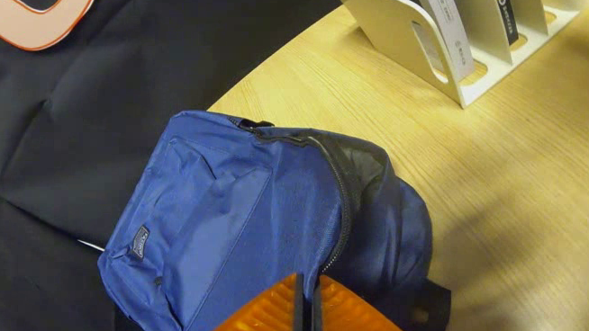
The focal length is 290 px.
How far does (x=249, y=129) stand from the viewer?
0.325 meters

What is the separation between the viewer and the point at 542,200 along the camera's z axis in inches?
6.95

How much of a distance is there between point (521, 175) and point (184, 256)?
342 mm

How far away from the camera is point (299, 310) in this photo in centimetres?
10.4

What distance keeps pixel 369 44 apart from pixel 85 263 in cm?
85.6

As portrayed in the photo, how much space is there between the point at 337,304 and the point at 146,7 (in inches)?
23.64

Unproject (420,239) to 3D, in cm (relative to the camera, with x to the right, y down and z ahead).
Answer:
(9.6, 6.5, 20.0)

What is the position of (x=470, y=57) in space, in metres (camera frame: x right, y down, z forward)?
(0.190, -0.132, 0.249)

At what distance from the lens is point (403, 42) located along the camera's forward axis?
280 millimetres

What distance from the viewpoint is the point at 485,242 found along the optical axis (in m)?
0.195

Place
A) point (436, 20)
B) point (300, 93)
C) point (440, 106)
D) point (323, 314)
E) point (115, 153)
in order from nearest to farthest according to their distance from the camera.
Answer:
point (323, 314) → point (436, 20) → point (440, 106) → point (300, 93) → point (115, 153)

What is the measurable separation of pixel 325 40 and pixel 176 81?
0.340 m

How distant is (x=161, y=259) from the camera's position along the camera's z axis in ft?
0.960

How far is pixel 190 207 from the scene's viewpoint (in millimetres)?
315

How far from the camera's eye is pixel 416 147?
11.26 inches

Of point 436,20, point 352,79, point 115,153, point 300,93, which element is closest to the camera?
point 436,20

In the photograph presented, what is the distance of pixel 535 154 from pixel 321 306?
0.242m

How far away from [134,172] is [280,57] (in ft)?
1.672

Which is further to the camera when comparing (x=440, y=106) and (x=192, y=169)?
(x=192, y=169)

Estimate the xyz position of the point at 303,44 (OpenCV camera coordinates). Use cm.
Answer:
(1.7, -28.7, 55.4)

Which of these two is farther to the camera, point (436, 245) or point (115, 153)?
point (115, 153)

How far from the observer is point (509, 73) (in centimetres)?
23.5

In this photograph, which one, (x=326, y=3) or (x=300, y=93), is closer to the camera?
(x=300, y=93)
